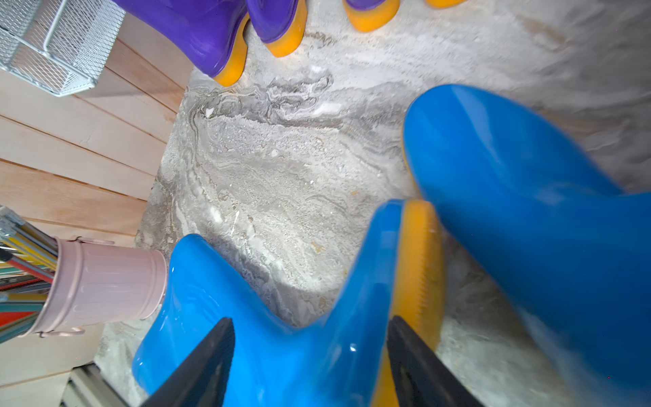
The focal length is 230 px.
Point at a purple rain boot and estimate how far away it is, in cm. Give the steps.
Pixel: (279, 17)
Edges: (254, 28), (304, 28)
Apparent span = 304 - 254 = 50 px
True span ≈ 6.8 cm
Distance = focal length · true span / apparent span = 230 · 6.8 / 50 = 31.3 cm
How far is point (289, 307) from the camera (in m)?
0.225
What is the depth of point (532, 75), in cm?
17.8
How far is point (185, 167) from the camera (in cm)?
38.4
